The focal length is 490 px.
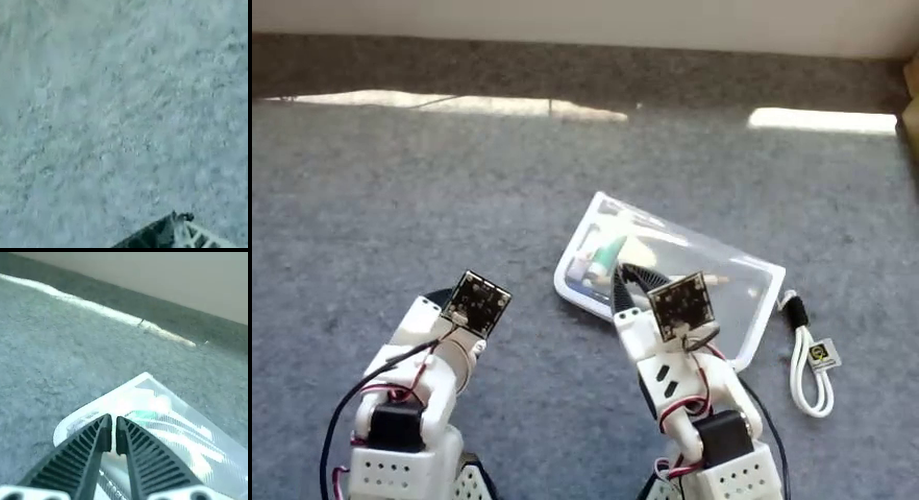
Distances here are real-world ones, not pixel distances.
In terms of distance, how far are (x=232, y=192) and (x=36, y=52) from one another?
138mm

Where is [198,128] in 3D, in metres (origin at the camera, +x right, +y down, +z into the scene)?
(0.029, 0.002, 0.194)

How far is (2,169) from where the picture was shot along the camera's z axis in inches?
9.50

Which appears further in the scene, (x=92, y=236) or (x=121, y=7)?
(x=121, y=7)

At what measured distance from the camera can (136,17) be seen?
0.239 meters

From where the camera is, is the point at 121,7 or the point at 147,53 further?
the point at 121,7

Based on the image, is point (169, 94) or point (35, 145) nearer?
point (169, 94)

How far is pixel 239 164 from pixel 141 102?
5.6cm

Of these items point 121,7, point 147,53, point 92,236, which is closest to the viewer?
point 92,236

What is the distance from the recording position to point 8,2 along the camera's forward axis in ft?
0.976

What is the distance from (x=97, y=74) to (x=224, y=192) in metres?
0.091

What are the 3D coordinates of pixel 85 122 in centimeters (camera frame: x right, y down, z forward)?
(-1.7, -0.1, 22.7)

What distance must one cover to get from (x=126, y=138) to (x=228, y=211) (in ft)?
0.191

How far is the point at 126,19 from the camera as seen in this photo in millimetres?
241

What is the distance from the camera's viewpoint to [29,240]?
214 millimetres

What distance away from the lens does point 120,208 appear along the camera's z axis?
0.197 metres

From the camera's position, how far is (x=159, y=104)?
0.209 metres

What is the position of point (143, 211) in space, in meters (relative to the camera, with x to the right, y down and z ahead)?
(0.008, 0.034, 0.190)

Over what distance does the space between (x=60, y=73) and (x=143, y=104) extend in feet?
0.179

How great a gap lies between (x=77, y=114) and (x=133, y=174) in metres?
0.046

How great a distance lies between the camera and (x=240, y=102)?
0.618 feet

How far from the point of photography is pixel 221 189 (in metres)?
0.177

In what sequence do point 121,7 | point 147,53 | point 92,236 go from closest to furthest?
point 92,236, point 147,53, point 121,7
